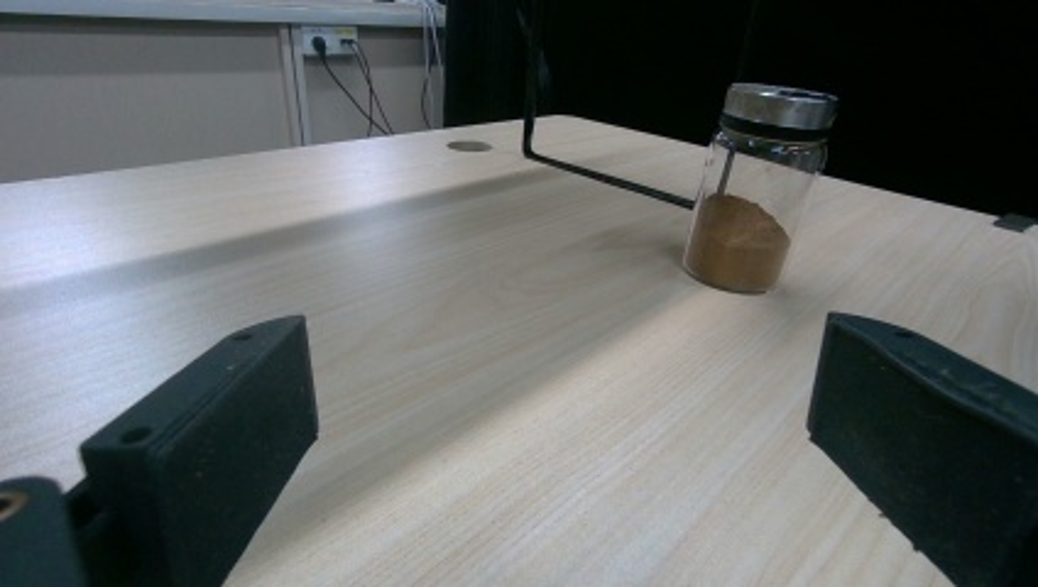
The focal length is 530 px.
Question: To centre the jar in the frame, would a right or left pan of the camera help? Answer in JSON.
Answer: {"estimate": "right"}

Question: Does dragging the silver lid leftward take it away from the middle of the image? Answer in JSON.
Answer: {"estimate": "no"}

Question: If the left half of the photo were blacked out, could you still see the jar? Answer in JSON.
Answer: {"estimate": "yes"}

